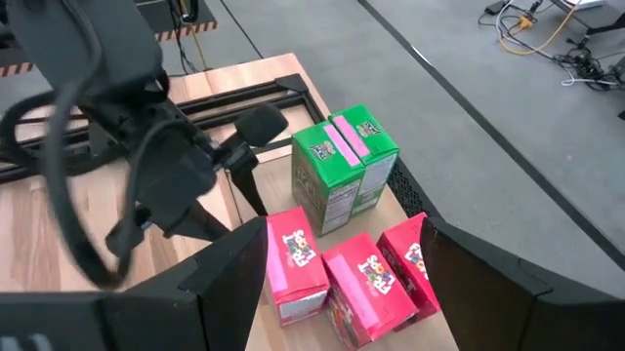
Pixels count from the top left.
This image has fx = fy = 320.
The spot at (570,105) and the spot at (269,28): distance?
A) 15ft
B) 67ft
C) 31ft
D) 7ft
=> D
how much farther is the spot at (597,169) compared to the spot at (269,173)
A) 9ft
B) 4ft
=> B
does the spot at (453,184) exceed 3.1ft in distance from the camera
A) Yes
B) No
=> A
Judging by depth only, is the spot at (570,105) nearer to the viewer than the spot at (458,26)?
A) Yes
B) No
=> A
